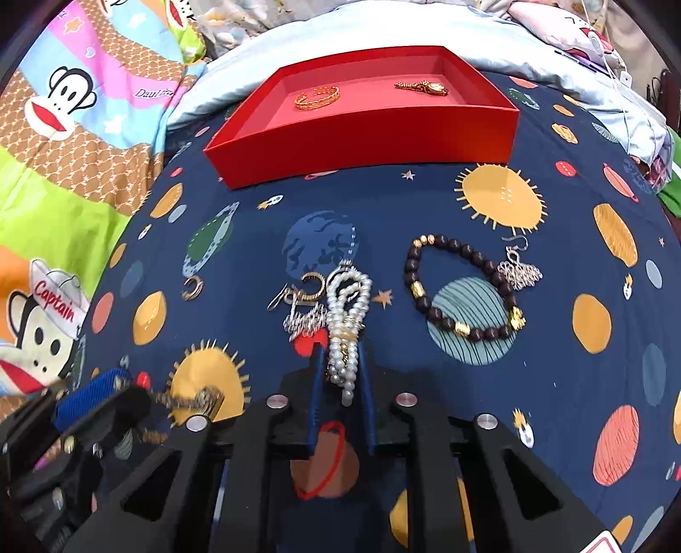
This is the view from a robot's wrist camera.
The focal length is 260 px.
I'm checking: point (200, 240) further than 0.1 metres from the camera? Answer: Yep
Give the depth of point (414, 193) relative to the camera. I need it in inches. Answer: I'd estimate 6.5 inches.
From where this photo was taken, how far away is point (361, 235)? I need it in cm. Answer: Somewhere near 16.1 centimetres.
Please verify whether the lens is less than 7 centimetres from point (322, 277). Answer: Nope
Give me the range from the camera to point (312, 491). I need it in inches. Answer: 4.0 inches.
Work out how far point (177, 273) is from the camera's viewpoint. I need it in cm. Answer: Somewhere near 18.8 centimetres.
